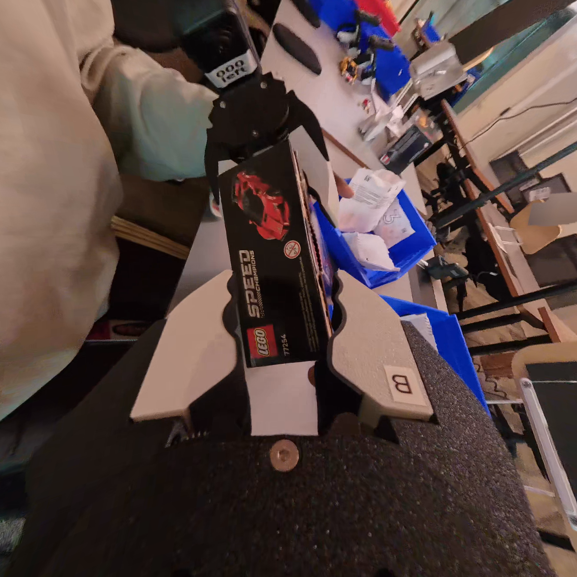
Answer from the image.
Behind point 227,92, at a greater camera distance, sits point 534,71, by 405.9 centimetres.
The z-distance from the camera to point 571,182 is 385.1 centimetres.
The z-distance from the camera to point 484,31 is 86.8 centimetres.
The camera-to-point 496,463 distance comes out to 5.3 centimetres.
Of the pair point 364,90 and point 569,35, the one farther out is point 569,35.
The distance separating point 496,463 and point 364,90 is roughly 142.1 centimetres.
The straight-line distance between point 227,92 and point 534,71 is 701.0 centimetres.
